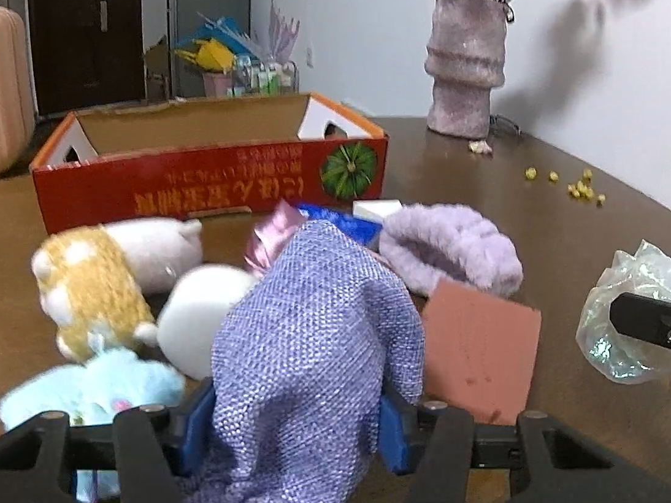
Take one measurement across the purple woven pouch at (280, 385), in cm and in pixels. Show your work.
True span ≈ 5.9 cm
Edges: (214, 339), (375, 451)
Span in pixels = √((375 − 214)² + (451 − 339)²) = 196 px
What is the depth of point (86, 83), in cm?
415.0
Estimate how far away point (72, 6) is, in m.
3.647
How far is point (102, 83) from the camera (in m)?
4.220
